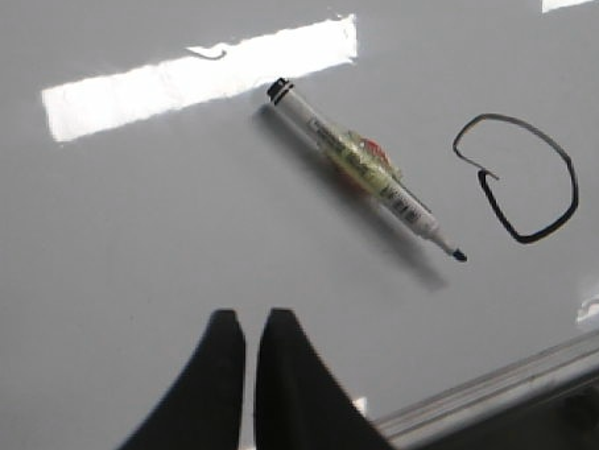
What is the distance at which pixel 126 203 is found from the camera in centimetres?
32.2

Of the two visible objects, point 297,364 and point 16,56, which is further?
point 16,56

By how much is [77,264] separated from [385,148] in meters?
0.18

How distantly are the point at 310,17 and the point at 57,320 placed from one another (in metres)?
0.22

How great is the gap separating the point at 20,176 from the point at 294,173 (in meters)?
0.14

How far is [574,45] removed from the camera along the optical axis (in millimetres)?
441

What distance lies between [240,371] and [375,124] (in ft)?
0.98

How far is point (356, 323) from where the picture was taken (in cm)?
34.9

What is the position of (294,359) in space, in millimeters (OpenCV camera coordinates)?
(-1, 19, 96)

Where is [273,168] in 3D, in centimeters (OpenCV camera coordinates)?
(-1.4, -3.1, 35.2)

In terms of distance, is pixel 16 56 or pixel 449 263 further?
pixel 449 263

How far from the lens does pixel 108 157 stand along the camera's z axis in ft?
1.06

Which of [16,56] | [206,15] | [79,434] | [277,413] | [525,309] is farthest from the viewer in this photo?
[525,309]

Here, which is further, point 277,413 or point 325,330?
point 325,330

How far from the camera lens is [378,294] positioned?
0.36m

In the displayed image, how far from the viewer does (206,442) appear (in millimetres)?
75

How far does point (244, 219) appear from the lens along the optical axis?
13.40 inches

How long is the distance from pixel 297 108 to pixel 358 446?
0.28 metres

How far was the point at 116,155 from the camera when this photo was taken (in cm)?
32.5

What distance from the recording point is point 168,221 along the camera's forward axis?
0.33 m

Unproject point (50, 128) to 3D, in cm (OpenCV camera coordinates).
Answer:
(-12.5, -4.8, 31.7)

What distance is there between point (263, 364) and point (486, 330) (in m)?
0.29

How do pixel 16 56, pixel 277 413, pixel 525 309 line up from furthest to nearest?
pixel 525 309 > pixel 16 56 > pixel 277 413
